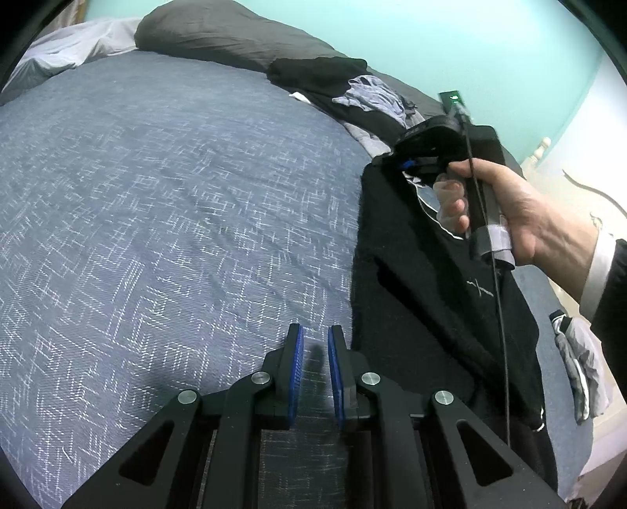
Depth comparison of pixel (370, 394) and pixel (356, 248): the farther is pixel (356, 248).
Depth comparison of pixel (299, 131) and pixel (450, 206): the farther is pixel (299, 131).
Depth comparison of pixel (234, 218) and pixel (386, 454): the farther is pixel (234, 218).
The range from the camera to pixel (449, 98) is 202 mm.
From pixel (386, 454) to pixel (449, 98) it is 327 mm.
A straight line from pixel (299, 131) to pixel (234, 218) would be 253 mm long.
